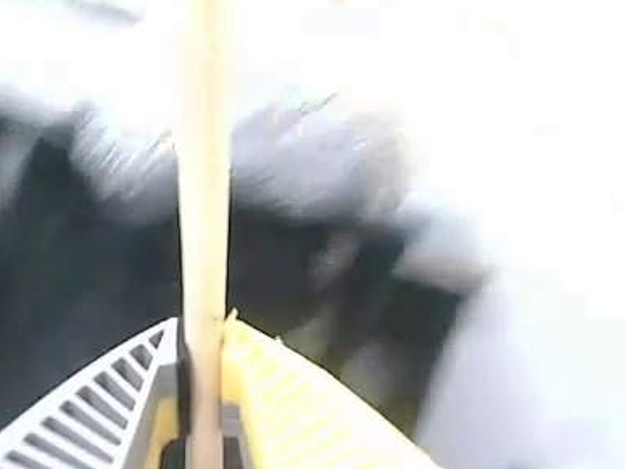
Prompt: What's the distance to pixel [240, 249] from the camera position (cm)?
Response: 61.4

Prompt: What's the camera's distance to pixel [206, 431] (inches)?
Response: 5.0

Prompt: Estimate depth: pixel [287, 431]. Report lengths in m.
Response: 0.098

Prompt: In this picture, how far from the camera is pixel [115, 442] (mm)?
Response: 94

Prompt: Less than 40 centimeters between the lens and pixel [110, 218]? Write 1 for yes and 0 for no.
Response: 0

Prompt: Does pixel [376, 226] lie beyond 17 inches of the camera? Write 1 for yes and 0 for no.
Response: 1

